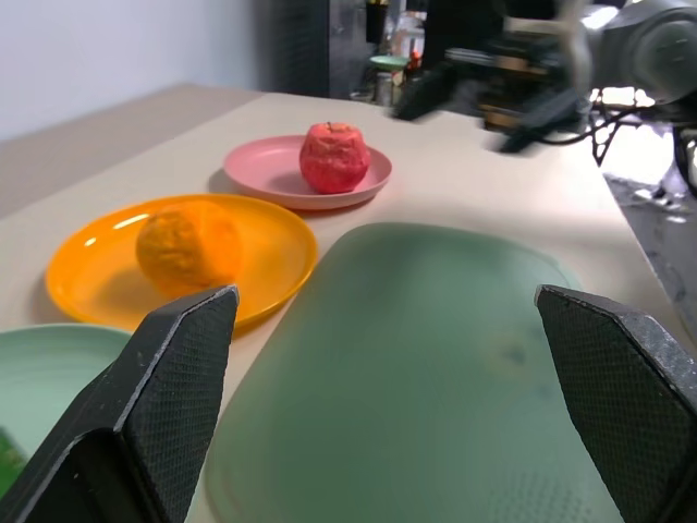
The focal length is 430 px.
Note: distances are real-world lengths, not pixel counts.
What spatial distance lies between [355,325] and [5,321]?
228 mm

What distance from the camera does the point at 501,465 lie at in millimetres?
211

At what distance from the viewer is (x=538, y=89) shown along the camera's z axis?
26.4 cm

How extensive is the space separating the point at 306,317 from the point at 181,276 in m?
0.09

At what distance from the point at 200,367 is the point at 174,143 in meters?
0.58

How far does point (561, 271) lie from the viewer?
0.36 m

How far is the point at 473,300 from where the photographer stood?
12.58 inches

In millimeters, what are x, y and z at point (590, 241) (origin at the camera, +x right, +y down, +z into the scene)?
(231, -21, 406)

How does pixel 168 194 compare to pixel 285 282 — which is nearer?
pixel 285 282

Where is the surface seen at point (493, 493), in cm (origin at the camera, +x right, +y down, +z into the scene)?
(6.8, 10.8, 20.0)

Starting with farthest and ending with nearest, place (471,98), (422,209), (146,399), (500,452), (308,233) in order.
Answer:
1. (422,209)
2. (308,233)
3. (471,98)
4. (500,452)
5. (146,399)

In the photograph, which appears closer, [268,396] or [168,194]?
[268,396]

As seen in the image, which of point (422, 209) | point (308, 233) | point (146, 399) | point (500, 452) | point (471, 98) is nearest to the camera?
point (146, 399)

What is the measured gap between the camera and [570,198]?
490 mm

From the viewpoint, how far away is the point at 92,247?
13.43 inches

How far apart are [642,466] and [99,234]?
0.39 metres

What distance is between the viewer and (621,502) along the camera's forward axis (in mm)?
70

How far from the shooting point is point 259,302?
0.30 m

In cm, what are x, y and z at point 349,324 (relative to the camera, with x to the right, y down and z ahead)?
(0.0, 4.1, 29.2)

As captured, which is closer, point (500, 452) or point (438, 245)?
point (500, 452)

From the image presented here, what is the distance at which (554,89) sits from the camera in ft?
0.82

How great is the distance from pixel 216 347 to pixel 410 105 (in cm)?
23.1

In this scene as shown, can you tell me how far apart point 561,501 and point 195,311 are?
202 millimetres
